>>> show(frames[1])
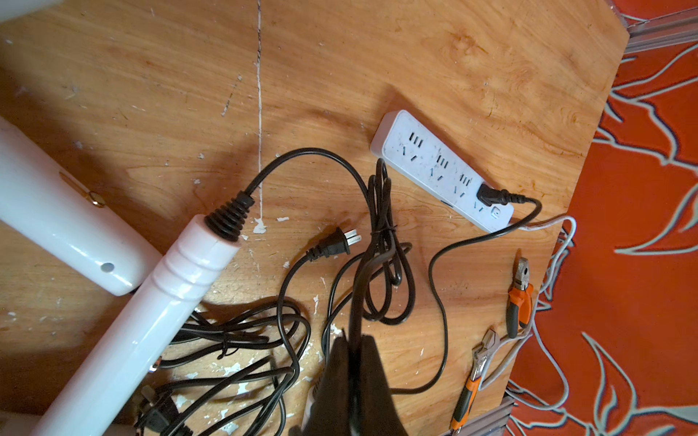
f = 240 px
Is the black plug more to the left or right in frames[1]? Right.
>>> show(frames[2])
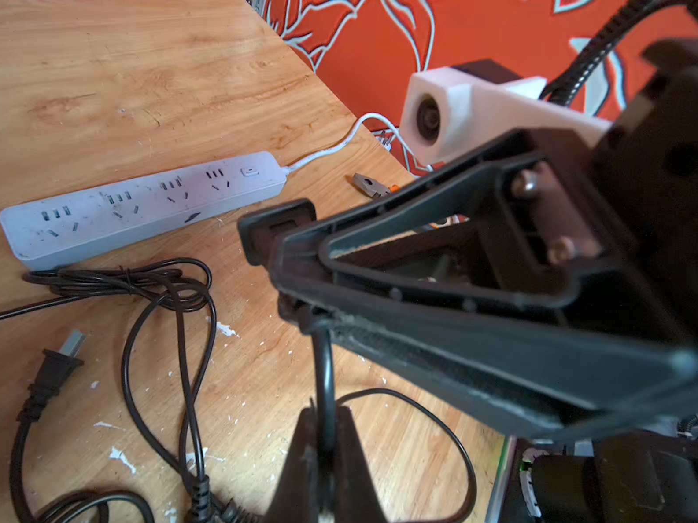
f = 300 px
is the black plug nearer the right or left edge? Left.
